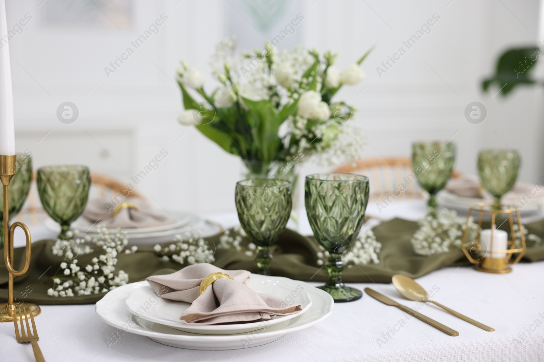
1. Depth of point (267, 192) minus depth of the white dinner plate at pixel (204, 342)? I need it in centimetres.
20.2 centimetres
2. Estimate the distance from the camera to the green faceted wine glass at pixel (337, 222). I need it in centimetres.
98.5 centimetres
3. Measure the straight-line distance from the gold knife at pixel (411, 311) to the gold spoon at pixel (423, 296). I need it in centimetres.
6.0 centimetres
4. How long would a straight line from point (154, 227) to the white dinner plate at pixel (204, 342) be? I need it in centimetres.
44.3 centimetres
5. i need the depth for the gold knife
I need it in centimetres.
94.5 centimetres
